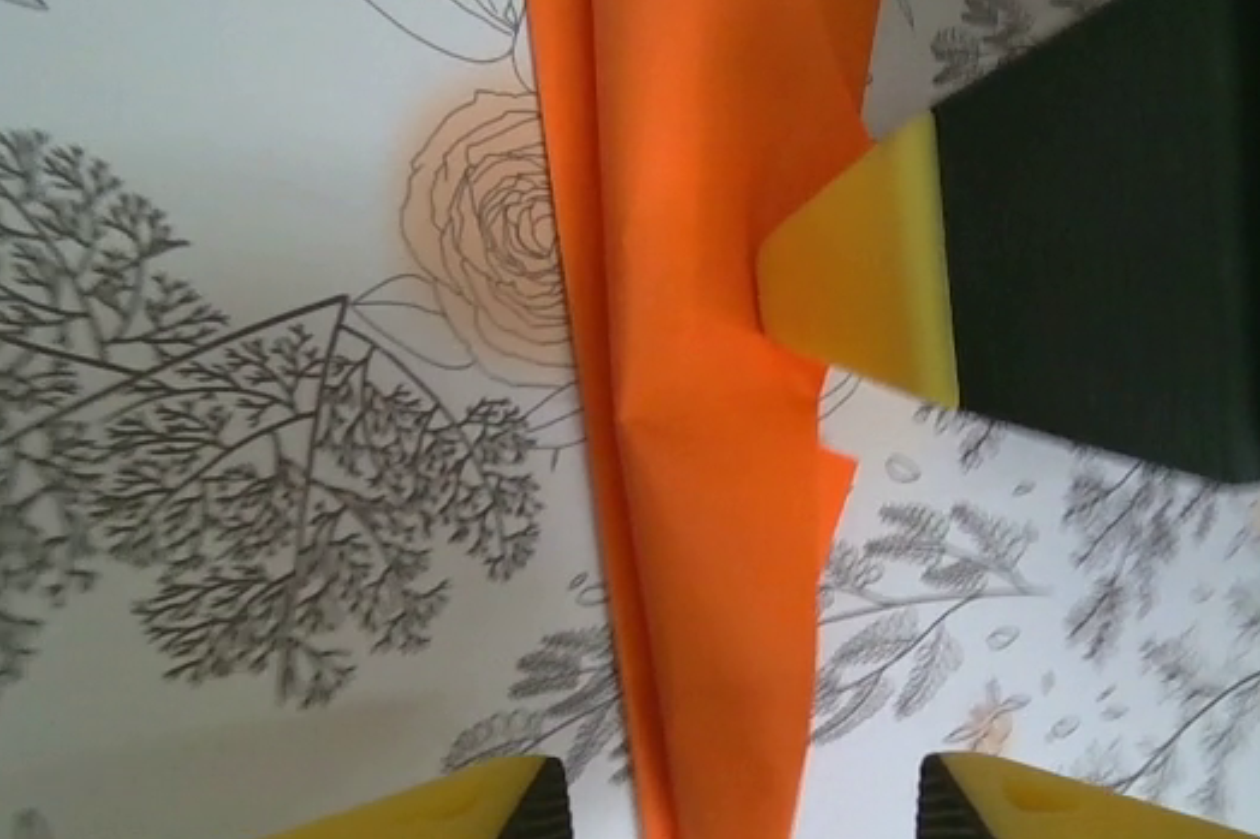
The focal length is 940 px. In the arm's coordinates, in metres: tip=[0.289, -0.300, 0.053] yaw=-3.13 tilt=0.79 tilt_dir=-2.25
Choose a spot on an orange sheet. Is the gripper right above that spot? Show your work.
Orange sheet: at (700, 3)
Going straight down, the gripper lands at: (593, 740)
Gap right in the picture ≈ 0.008 m
Gap up in the picture ≈ 0.099 m
Picture right, in the arm's axes = (cos(yaw), sin(yaw)) = (cos(-3.13), sin(-3.13)) = (-1.000, -0.012)
Picture up, in the arm's axes = (-sin(yaw), cos(yaw)) = (0.012, -1.000)
Move = gap right · picture right + gap up · picture up = 0.008 · (-1.000, -0.012) + 0.099 · (0.012, -1.000) = (-0.007, -0.099) m
Target = tip + move = (0.289, -0.300) + (-0.007, -0.099) = (0.282, -0.399) m
Length of the move = √((-0.007)² + (-0.099)²) = 0.099 m
Lined up (within 0.02 m)? 0.099 ≥ 0.02, so no
